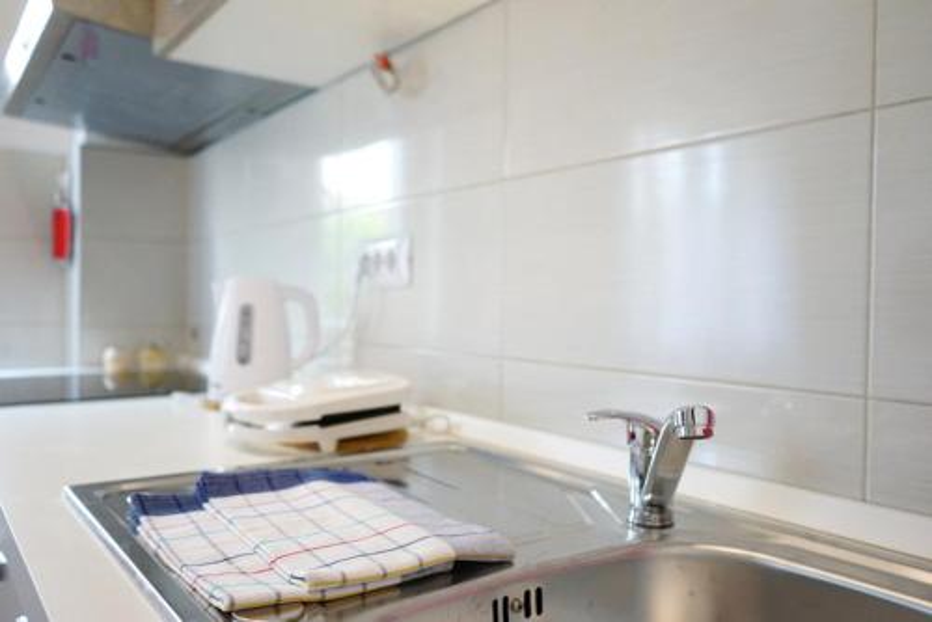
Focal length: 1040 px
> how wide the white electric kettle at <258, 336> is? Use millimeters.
approx. 214 mm
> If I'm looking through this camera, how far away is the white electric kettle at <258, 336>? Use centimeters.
approx. 167.1 cm
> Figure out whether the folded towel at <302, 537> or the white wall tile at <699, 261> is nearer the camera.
the folded towel
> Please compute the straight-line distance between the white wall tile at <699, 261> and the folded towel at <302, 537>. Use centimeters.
approx. 51.1 cm
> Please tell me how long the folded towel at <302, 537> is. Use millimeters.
approx. 334 mm
